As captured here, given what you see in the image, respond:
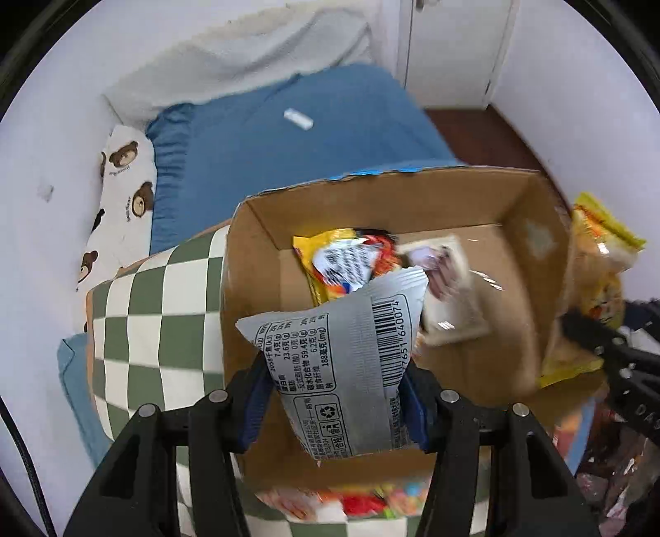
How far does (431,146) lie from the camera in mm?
797

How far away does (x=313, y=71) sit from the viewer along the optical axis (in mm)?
1040

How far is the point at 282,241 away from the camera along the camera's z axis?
305 millimetres

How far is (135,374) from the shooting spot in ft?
0.898

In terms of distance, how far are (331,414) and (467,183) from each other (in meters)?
0.258

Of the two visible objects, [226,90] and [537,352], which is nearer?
[537,352]

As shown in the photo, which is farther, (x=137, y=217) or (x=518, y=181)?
(x=137, y=217)

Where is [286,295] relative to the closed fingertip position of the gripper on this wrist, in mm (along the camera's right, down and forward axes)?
(-54, -16, 165)

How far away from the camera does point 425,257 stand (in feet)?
0.881

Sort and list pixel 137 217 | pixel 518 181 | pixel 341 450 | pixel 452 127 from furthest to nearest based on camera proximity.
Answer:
pixel 452 127 > pixel 137 217 > pixel 518 181 > pixel 341 450

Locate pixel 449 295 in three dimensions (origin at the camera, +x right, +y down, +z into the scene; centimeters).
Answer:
(12.5, 1.7, 25.0)

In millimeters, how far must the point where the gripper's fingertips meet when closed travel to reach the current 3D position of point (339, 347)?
41

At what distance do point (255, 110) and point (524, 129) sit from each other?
1919mm

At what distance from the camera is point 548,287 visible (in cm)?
21.6

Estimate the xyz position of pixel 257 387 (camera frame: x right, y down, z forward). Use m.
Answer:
(-0.027, 0.039, 0.083)

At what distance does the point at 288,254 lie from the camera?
317 mm

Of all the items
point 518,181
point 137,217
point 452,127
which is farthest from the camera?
point 452,127

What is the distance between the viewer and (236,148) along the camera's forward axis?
88.9 centimetres

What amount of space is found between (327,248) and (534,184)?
26.5 cm

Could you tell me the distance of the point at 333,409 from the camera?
3.63 inches

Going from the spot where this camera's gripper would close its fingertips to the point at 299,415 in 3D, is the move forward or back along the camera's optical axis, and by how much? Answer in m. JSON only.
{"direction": "back", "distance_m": 0.036}

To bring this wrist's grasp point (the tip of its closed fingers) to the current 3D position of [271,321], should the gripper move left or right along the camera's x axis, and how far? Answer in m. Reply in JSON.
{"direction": "left", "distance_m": 0.026}

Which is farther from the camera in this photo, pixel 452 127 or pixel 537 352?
pixel 452 127

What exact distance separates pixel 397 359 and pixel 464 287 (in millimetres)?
200

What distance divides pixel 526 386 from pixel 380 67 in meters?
1.550

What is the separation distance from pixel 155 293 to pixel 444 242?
0.401 m

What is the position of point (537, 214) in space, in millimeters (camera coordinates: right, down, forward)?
(243, -77, 220)
